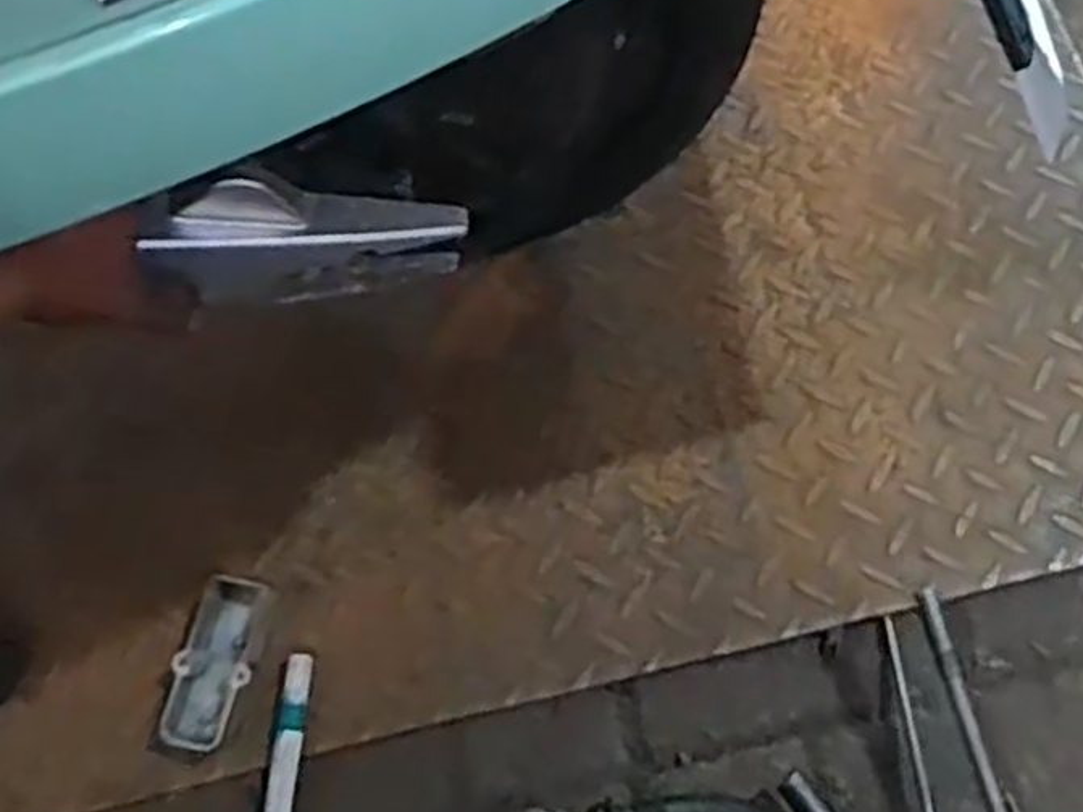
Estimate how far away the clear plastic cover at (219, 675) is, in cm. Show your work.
Opposite edges: (243, 578), (182, 753)
Physical size ≈ 11.3 cm
Size in pixels = √((243 - 182)² + (753 - 578)²) = 185 px
Focal length ≈ 1130 px
Distance from the camera = focal length · physical size / size in pixels = 1130 · 11.3 / 185 = 69.0 cm
